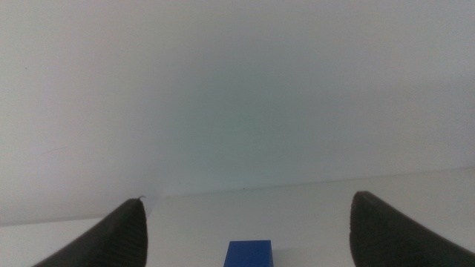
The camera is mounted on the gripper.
### In camera terms, does the TCP go up or down to point at the blue cube at (x=250, y=253)?
a) down b) up
a

### Given the gripper's current pointing direction, how far ahead of the fingertips is the blue cube at (x=250, y=253)?
a) 29 inches b) 19 inches c) 13 inches d) 8 inches
d

